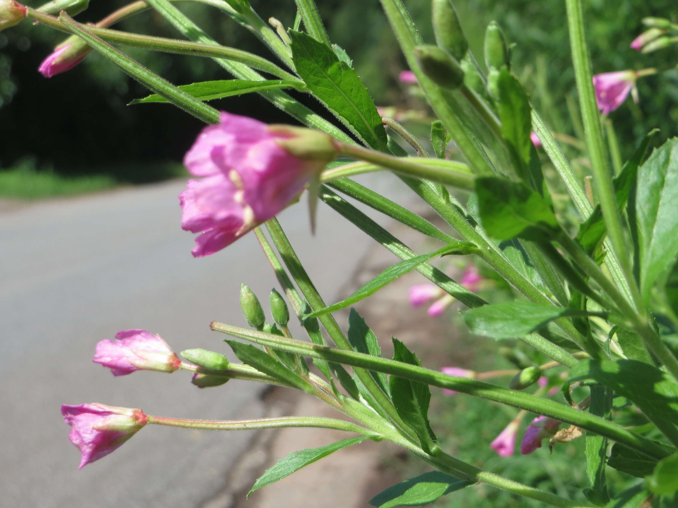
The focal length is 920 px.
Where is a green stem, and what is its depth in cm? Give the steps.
Location: (454, 383)
Endpoints: (213, 322), (668, 451)
Apparent span = √((668 − 213)² + (451 − 322)²) = 473 px
Actual span ≈ 5.9 cm
Depth = focal length × actual span ÷ apparent span = 920 × 5.9 ÷ 473 = 11.5 cm
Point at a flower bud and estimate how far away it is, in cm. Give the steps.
Location: (100, 428)
Endpoints: (68, 435), (146, 421)
Apparent span = √((146 − 68)² + (435 − 421)²) = 79 px
Actual span ≈ 1.3 cm
Depth = focal length × actual span ÷ apparent span = 920 × 1.3 ÷ 79 = 15.1 cm
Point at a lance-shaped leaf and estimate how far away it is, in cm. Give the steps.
Location: (224, 89)
Endpoints: (129, 103), (300, 83)
Apparent span = √((300 − 129)² + (103 − 83)²) = 172 px
Actual span ≈ 2.6 cm
Depth = focal length × actual span ÷ apparent span = 920 × 2.6 ÷ 172 = 13.9 cm
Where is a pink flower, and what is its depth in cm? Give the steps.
Location: (243, 178)
Endpoints: (183, 228), (309, 129)
Apparent span = √((309 − 183)² + (228 − 129)²) = 160 px
Actual span ≈ 1.8 cm
Depth = focal length × actual span ÷ apparent span = 920 × 1.8 ÷ 160 = 10.3 cm
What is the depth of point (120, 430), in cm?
15.5
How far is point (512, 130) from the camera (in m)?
0.106
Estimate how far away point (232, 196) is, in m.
0.104
